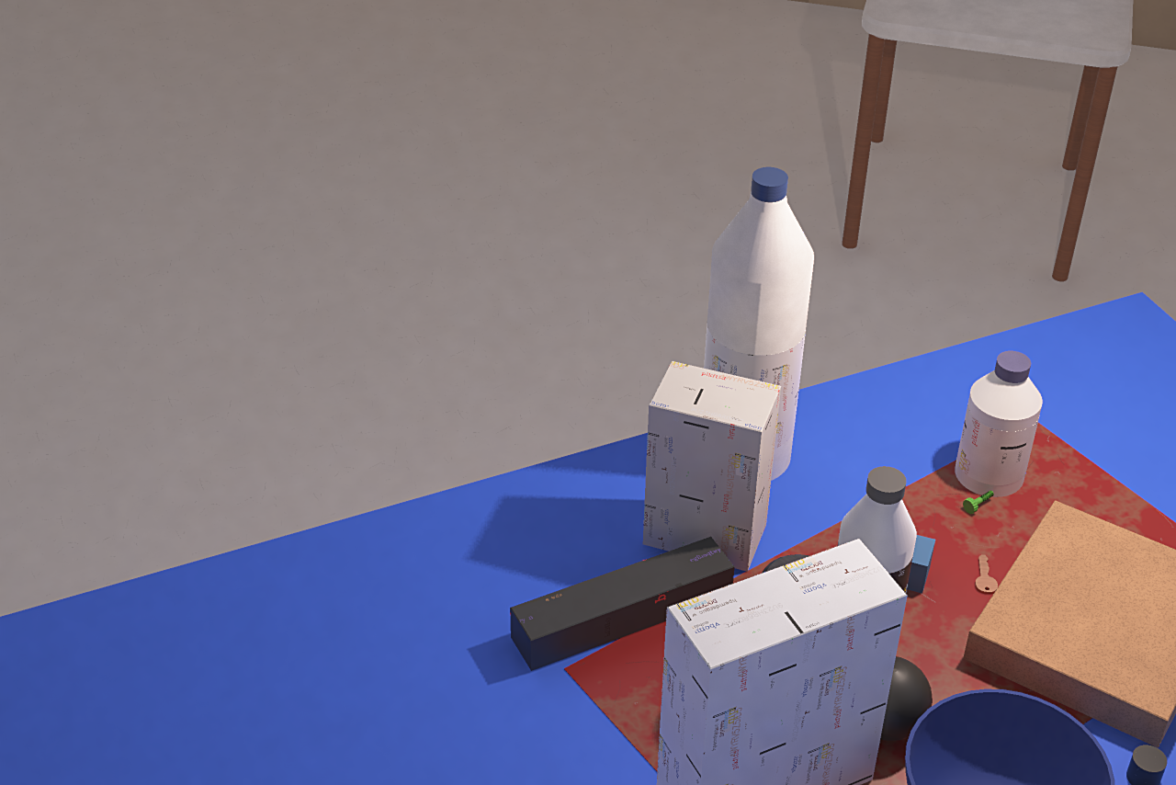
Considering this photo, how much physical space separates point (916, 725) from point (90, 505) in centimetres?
164.7

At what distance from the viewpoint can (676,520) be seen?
149.6 centimetres

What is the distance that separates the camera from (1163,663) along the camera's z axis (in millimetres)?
1384

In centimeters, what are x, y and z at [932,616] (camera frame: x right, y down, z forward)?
(29.6, 19.2, 146.8)

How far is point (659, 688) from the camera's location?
1.403 m

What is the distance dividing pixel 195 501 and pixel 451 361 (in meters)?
0.504

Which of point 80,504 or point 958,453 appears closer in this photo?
point 958,453

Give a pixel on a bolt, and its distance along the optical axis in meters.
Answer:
(973, 504), 1.556 meters

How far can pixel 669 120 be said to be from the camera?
3.472 meters

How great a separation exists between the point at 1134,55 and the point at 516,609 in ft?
9.035

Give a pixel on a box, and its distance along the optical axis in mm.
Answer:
(616,602), 1424 mm

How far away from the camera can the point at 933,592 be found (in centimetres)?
148.9

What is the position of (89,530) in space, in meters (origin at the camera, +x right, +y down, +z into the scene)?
(-0.745, 0.207, 2.554)

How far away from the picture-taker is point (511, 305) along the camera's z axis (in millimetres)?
2991

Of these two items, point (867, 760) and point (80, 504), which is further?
point (80, 504)

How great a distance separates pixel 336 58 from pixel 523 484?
2.265 meters

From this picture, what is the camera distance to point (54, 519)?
257.1 centimetres

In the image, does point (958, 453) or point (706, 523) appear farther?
point (958, 453)

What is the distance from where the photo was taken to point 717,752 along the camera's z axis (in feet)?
3.971
